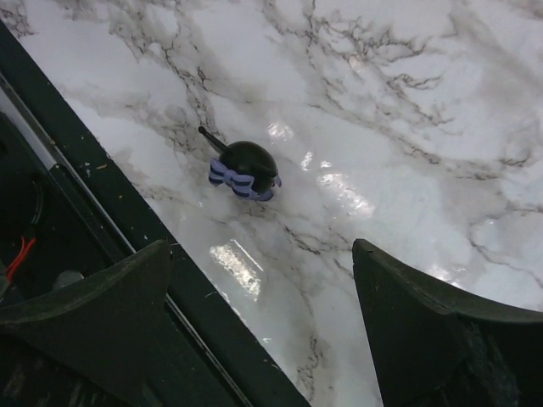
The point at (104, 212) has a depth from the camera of 270 mm.
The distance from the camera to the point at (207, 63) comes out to 271 mm.
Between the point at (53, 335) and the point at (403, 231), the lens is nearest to the point at (53, 335).
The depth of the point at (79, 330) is 80 mm.
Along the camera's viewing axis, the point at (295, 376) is 219 mm out.
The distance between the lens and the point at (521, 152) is 214 mm.
